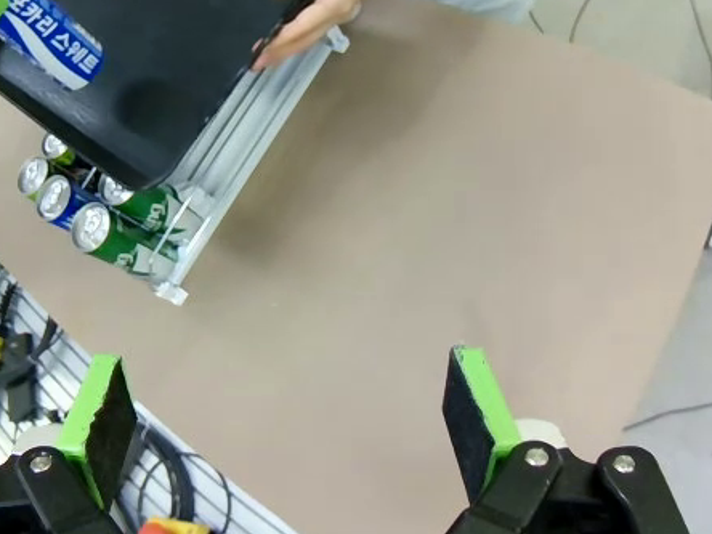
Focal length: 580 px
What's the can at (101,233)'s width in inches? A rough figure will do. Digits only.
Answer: 2
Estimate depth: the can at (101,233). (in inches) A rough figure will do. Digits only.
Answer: 22
